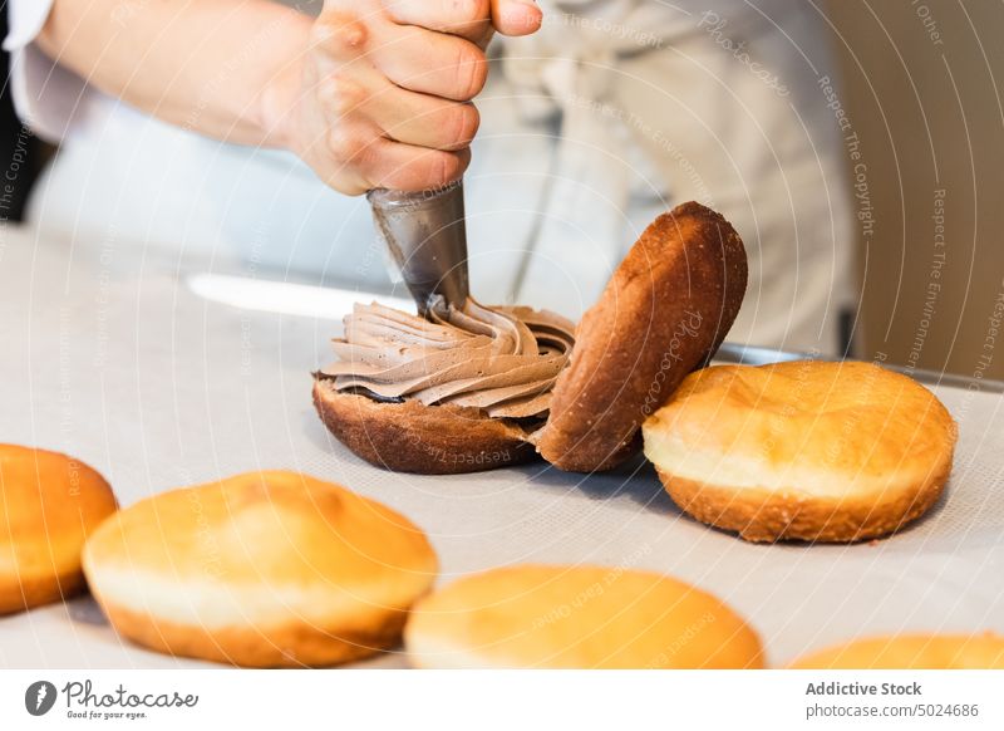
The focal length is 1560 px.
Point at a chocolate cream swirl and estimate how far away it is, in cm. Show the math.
Location: (456, 357)
Endpoints: (335, 354), (566, 359)
Apparent span = √((566 − 335)² + (359 − 354)²) = 231 px
Actual span ≈ 7.0 cm
Depth = focal length × actual span / apparent span = 1560 × 7.0 / 231 = 47.3 cm
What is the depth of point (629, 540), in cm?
41.3
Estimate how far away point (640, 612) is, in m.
0.372
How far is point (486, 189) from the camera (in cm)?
57.8
